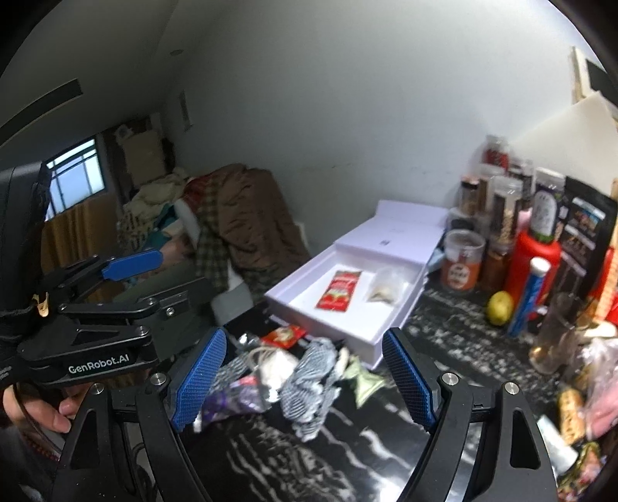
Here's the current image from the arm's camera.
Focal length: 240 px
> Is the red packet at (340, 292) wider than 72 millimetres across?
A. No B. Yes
A.
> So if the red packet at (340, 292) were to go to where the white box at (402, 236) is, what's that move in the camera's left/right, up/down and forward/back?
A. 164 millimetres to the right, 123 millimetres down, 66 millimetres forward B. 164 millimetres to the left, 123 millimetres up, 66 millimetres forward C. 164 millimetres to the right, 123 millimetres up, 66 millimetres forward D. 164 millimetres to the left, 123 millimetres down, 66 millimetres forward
C.
